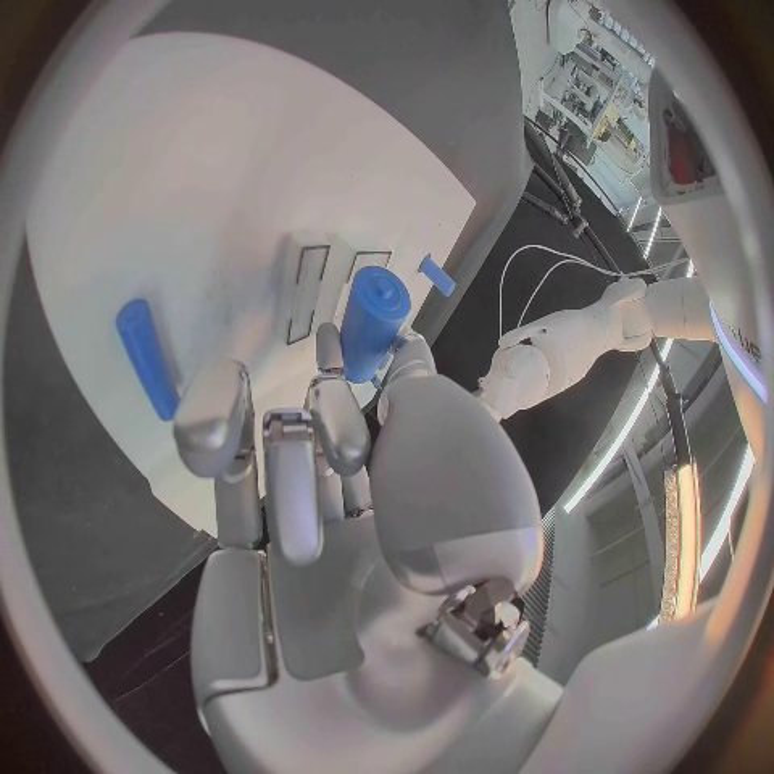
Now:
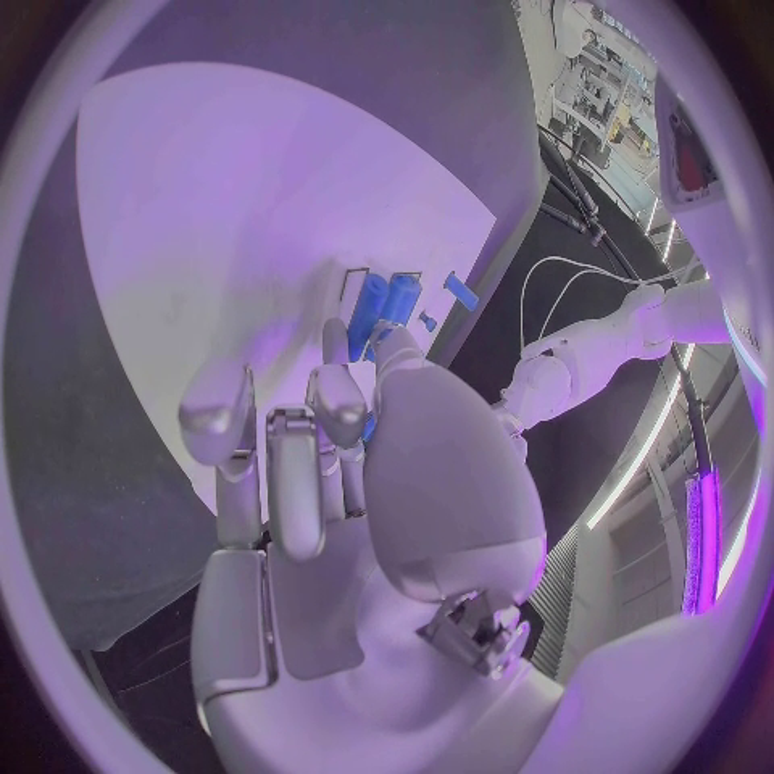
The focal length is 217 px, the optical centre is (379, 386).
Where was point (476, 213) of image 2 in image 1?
[456, 196]
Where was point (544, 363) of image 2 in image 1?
[522, 352]
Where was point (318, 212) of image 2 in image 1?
[271, 184]
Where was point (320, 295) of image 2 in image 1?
[277, 278]
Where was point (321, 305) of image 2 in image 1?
[279, 288]
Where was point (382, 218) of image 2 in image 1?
[348, 192]
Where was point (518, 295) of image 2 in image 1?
[497, 282]
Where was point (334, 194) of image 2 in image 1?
[290, 164]
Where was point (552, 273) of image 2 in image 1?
[532, 261]
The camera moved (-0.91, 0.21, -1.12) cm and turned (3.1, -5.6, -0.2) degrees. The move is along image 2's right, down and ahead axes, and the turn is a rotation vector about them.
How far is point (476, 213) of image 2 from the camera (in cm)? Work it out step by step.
Same point in image 1: (456, 196)
Lens distortion: too large to triangulate
Depth by eye: about 20.8 cm
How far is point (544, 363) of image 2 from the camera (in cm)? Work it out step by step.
Same point in image 1: (522, 352)
Lens distortion: too large to triangulate
Depth by eye: about 30.3 cm
